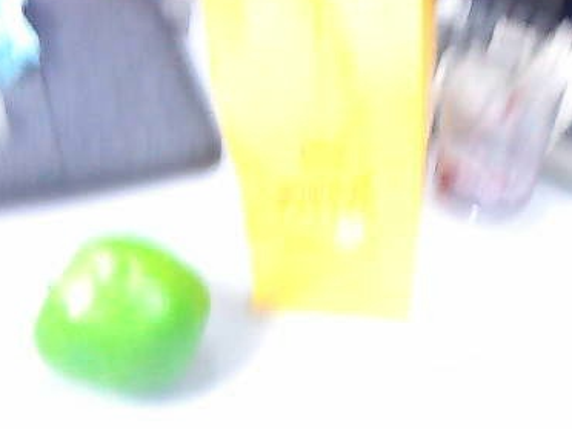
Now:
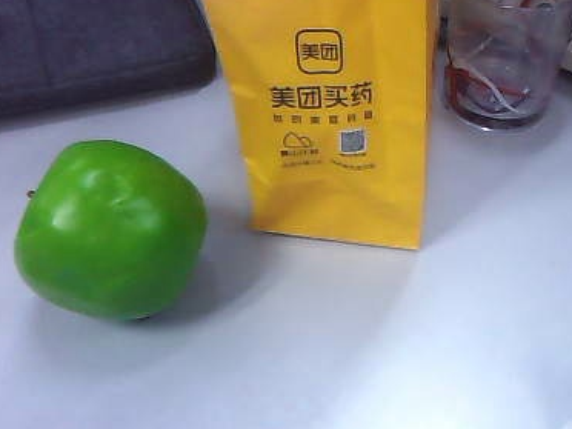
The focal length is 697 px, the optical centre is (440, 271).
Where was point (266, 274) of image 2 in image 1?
[264, 350]
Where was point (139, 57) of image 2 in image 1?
[149, 143]
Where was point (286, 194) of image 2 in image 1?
[287, 275]
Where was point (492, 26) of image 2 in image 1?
[481, 122]
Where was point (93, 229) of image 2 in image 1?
[106, 310]
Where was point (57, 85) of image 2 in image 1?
[71, 168]
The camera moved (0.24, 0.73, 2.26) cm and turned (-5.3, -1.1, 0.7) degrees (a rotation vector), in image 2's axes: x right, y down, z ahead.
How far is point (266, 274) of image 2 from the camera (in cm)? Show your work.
Same point in image 1: (264, 350)
Lens distortion: small
Corrected for the turn = (264, 350) rotated by (5.3, 1.1, -0.7) degrees = (280, 287)
Parallax in x = 280 - 266 = 14 px
Pixels from centre = 280 - 440 = -160 px
Depth = (focal length · move right - pixels from centre · move ahead) / parallax = (697 · 0.24 - (-160) · 2.26) / 14 = (167.28 - (-361.6)) / 14 = 528.88 / 14 = 37.8 cm
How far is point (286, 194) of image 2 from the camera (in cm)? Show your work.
Same point in image 1: (287, 275)
Lens distortion: small
Corrected for the turn = (287, 275) rotated by (5.3, 1.1, -0.7) degrees = (300, 212)
Parallax in y = 212 - 194 = 18 px
Pixels from centre = 212 - 271 = -59 px
Depth = (focal length · move down - pixels from centre · move ahead) / parallax = (697 · 0.73 - (-59) · 2.26) / 18 = (508.81 - (-133.34)) / 18 = 642.15 / 18 = 35.7 cm
